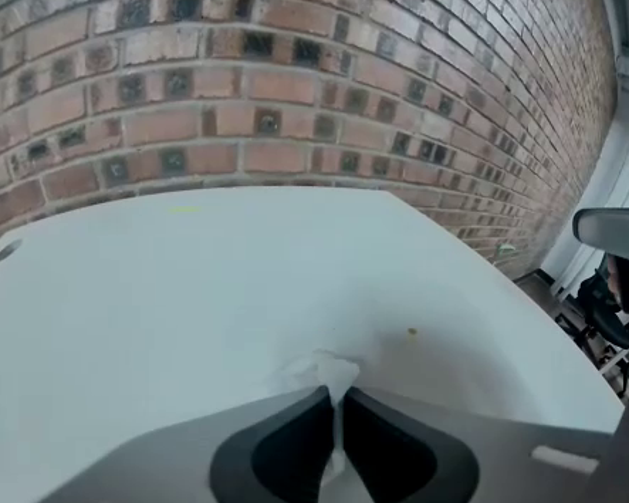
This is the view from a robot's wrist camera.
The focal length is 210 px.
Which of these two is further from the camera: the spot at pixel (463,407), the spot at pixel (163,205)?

The spot at pixel (163,205).

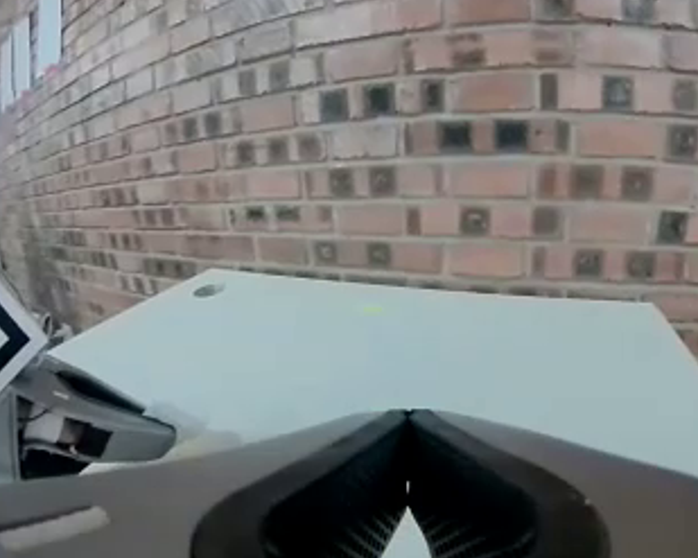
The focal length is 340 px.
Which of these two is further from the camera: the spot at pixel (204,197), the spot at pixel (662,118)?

The spot at pixel (204,197).

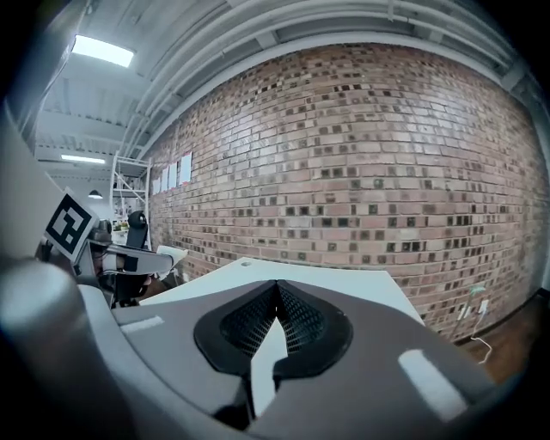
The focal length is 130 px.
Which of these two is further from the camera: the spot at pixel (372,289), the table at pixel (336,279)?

The table at pixel (336,279).

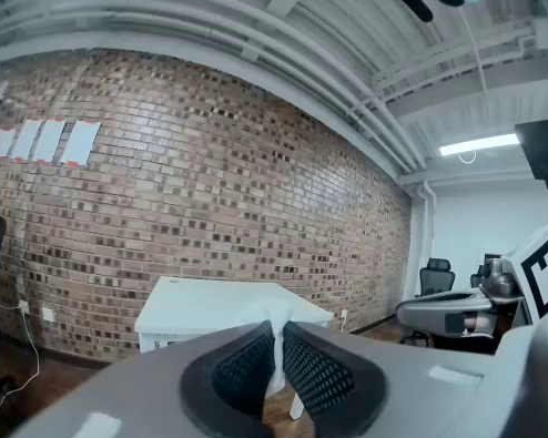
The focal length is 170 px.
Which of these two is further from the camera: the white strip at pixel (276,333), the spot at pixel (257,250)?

The spot at pixel (257,250).

